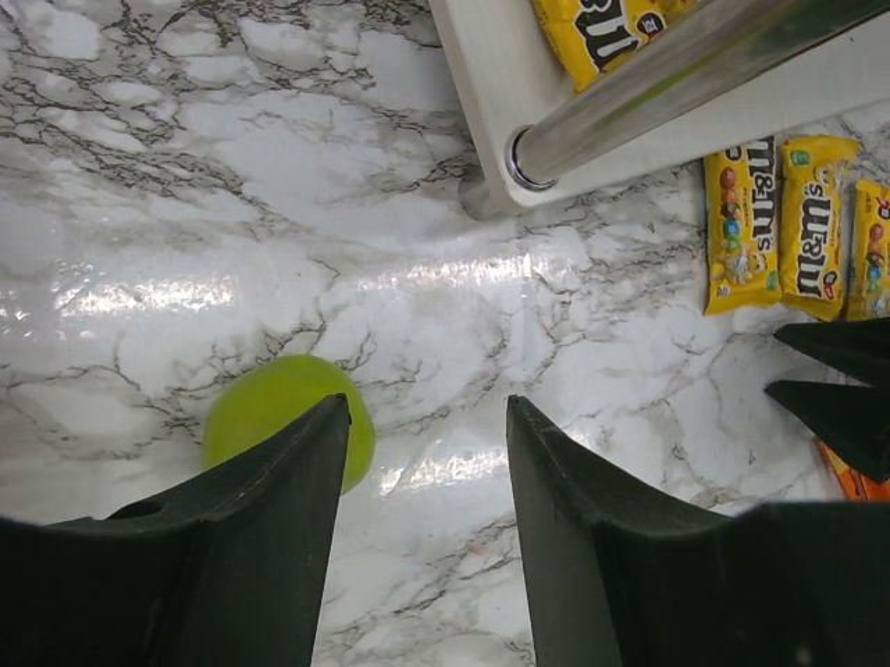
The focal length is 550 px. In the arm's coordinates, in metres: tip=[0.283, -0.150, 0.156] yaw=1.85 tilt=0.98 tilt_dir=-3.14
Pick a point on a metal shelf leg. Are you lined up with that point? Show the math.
Metal shelf leg: pixel (654, 84)
Where the gripper would land if it went straight down: (333, 389)
Offset right in the picture: about 0.071 m
Offset up in the picture: about 0.099 m
Picture right, in the arm's axes = (cos(yaw), sin(yaw)) = (cos(1.85), sin(1.85)) = (-0.276, 0.961)
Picture up, in the arm's axes = (-sin(yaw), cos(yaw)) = (-0.961, -0.276)
Move = offset right * picture right + offset up * picture up = 0.071 * (-0.276, 0.961) + 0.099 * (-0.961, -0.276) = (-0.115, 0.041) m
New position = tip + move = (0.283, -0.150) + (-0.115, 0.041) = (0.168, -0.109) m
Length of the move = sqrt((-0.115)^2 + 0.041^2) = 0.122 m
Lined up (within 0.02 m)? 0.122 >= 0.02, so no
